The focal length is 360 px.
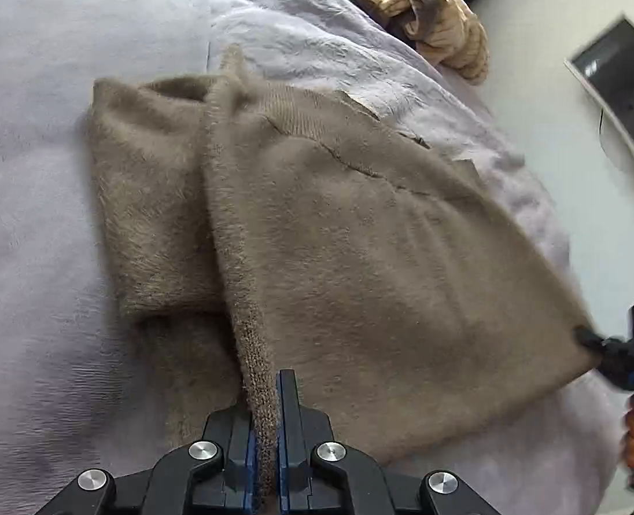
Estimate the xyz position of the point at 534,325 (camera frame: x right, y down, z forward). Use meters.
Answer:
(0.209, 0.058, 0.290)

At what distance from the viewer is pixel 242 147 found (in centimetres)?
18.5

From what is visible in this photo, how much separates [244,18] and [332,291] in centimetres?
31.1

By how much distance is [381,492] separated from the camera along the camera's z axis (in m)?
0.062

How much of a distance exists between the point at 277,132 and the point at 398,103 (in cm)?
22.8

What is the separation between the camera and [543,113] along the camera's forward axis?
4.155 feet

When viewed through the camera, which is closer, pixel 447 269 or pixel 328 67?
pixel 447 269

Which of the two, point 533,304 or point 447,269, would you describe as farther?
point 533,304

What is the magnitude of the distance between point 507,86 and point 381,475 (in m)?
1.833

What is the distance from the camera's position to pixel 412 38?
1.953 feet

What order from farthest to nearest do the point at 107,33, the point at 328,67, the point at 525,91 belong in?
the point at 525,91
the point at 328,67
the point at 107,33

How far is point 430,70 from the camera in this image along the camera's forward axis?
528mm

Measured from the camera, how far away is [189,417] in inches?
4.56

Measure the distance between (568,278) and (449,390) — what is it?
1.342 feet

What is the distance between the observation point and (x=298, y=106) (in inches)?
9.48

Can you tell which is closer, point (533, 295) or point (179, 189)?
point (179, 189)

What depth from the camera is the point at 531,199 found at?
1.703 feet

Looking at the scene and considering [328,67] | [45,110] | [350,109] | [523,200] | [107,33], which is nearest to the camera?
[45,110]

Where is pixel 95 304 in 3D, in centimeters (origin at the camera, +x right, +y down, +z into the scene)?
(-8.8, 1.7, 12.2)

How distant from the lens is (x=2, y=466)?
0.071 meters

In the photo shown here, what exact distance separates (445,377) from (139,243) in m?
0.183

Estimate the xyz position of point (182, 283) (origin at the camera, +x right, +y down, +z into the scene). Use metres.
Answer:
(-0.051, 0.010, 0.129)

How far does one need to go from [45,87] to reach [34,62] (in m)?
0.028
